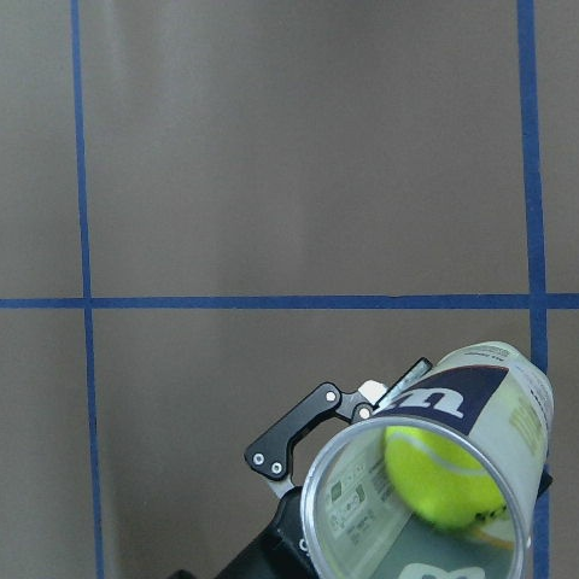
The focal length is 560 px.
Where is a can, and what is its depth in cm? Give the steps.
Location: (484, 398)
Edge pixels: (315, 460), (544, 460)
Apparent size = 544 − 315 = 229 px
Actual size ≈ 8.7 cm
Depth = focal length × actual size ÷ apparent size = 560 × 8.7 ÷ 229 = 21.3 cm
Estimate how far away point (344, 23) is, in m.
0.407
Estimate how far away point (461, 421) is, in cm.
19.2
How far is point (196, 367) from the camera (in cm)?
48.1
